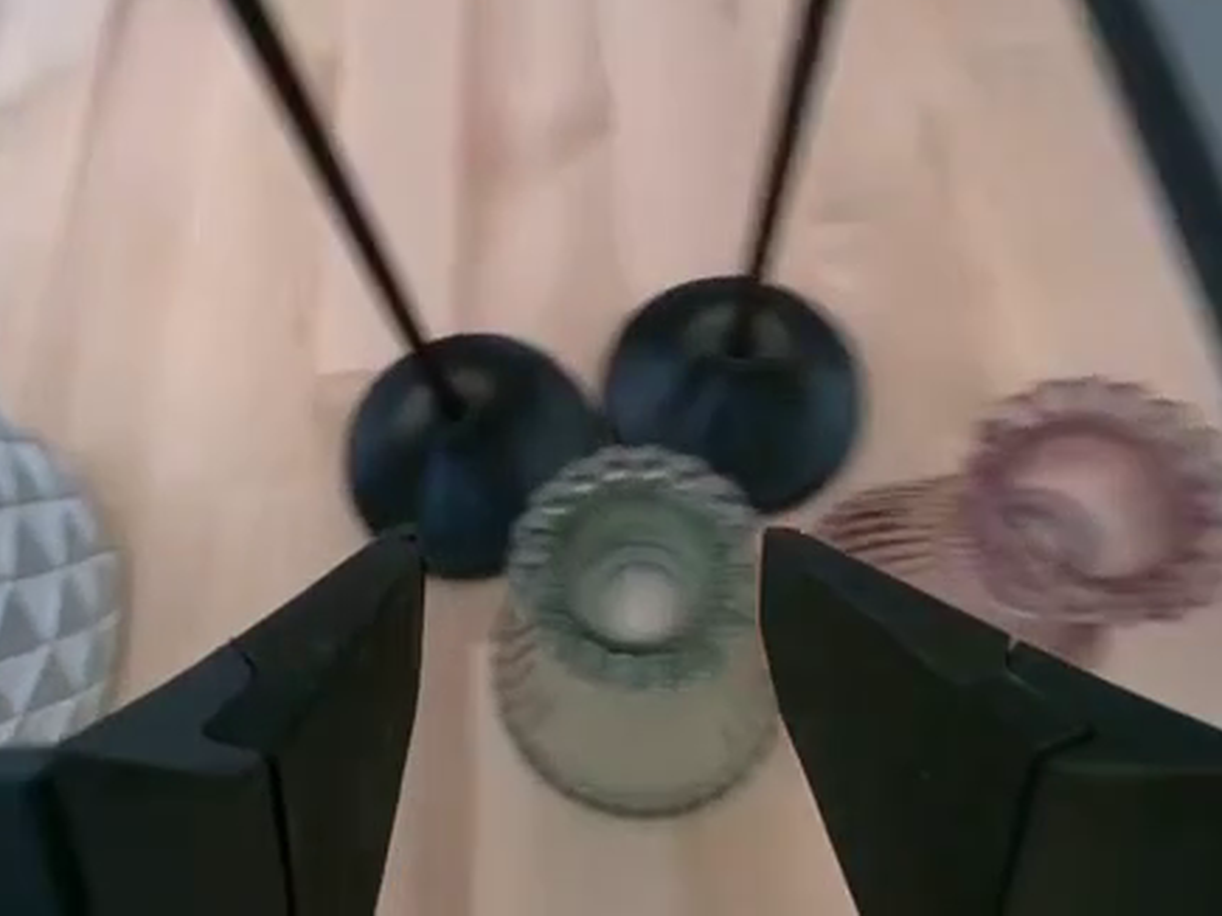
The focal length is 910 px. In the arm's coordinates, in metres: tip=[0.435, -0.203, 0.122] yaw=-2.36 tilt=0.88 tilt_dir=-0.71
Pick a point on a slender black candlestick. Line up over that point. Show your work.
Slender black candlestick: pixel (762, 265)
Going straight down, the gripper lands at: (605, 656)
Gap right in the picture ≈ 0.036 m
Gap up in the picture ≈ 0.081 m
Picture right, in the arm's axes = (cos(yaw), sin(yaw)) = (cos(-2.36), sin(-2.36)) = (-0.710, -0.704)
Picture up, in the arm's axes = (-sin(yaw), cos(yaw)) = (0.704, -0.710)
Move = gap right × picture right + gap up × picture up = 0.036 × (-0.710, -0.704) + 0.081 × (0.704, -0.710) = (0.031, -0.083) m
New position = tip + move = (0.435, -0.203) + (0.031, -0.083) = (0.466, -0.286) m
Distance to move = √(0.031² + (-0.083)²) = 0.089 m
Lined up before the move (within 0.02 m)? 0.089 ≥ 0.02, so no
